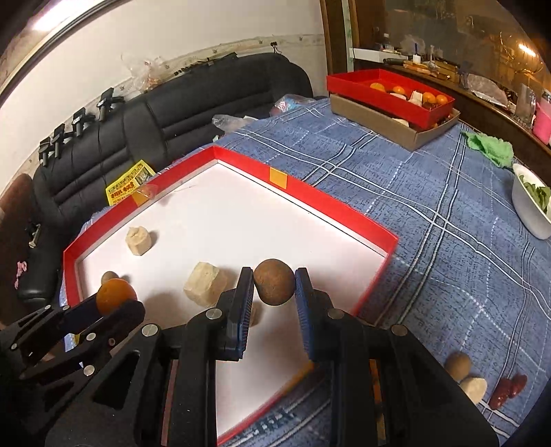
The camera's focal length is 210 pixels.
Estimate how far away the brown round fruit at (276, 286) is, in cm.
11.9
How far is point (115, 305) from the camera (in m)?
0.107
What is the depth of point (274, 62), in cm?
94.0
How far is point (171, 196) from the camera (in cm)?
25.5
